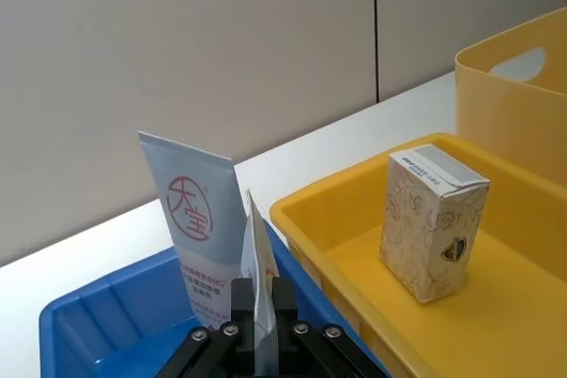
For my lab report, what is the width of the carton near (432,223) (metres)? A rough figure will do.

0.06 meters.

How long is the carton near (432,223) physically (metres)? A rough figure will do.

0.11 meters.

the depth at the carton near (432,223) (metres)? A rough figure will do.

0.26 meters.

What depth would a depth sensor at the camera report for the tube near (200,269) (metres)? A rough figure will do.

0.24 meters.

